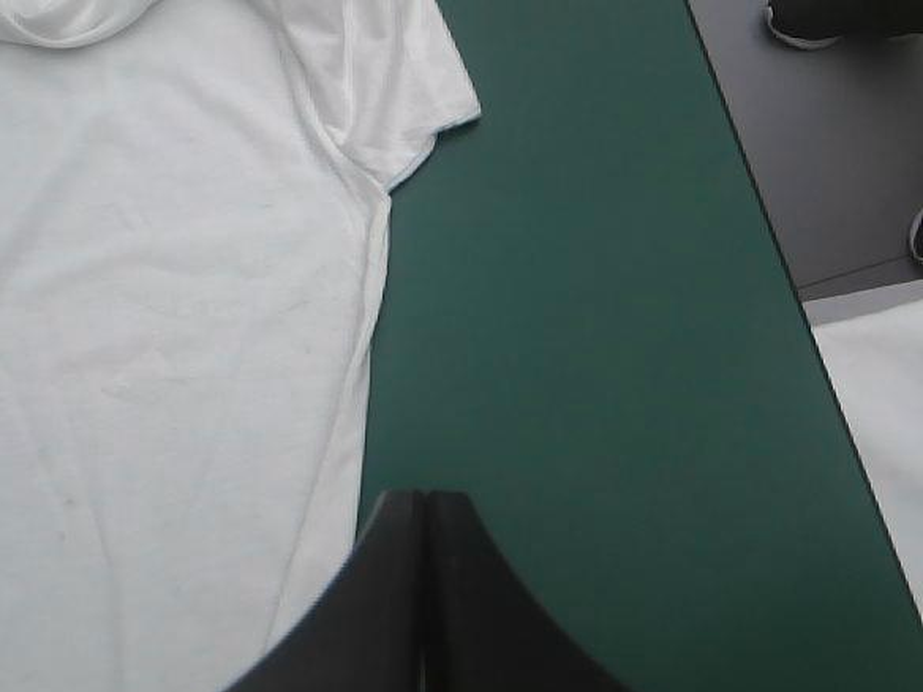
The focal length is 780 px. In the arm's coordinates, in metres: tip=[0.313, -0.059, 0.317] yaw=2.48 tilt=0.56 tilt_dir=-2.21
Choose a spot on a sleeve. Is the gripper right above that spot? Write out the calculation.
Sleeve: pixel (384, 95)
Spot straight below the gripper: (419, 515)
Offset right in the image ≈ -0.022 m
Offset up in the image ≈ 0.205 m
Image right, in the arm's axes = (cos(yaw), sin(yaw)) = (cos(2.48), sin(2.48)) = (-0.789, 0.614)
Image up, in the arm's axes = (-sin(yaw), cos(yaw)) = (-0.614, -0.789)
Move = offset right × image right + offset up × image up = -0.022 × (-0.789, 0.614) + 0.205 × (-0.614, -0.789) = (-0.109, -0.175) m
Goal = tip + move = (0.313, -0.059) + (-0.109, -0.175) = (0.204, -0.234) m
Distance to move = √((-0.109)² + (-0.175)²) = 0.206 m
Lined up (within 0.02 m)? 0.206 ≥ 0.02, so no
